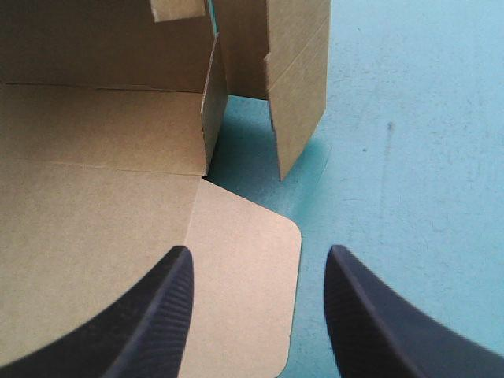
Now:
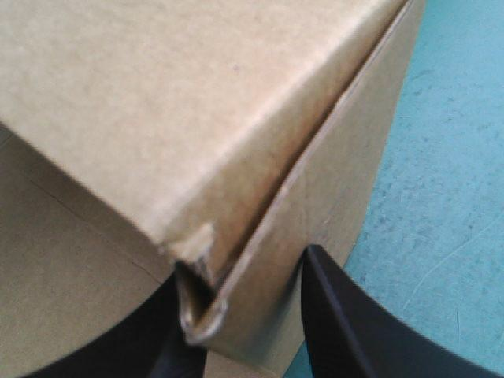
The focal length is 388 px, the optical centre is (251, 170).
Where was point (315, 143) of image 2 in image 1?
out of view
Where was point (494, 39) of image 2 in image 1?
out of view
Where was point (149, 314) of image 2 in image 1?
on the gripper
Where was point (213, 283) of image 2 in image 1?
on the gripper
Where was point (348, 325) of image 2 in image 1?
on the gripper
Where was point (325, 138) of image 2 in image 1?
out of view
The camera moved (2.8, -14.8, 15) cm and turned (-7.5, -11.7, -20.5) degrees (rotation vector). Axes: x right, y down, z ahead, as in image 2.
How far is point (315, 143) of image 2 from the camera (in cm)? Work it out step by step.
In image 1: out of view, so can't triangulate
Depth ~ 8.3 cm
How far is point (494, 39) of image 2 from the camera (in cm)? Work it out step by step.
In image 1: out of view, so can't triangulate
Depth ~ 30.3 cm
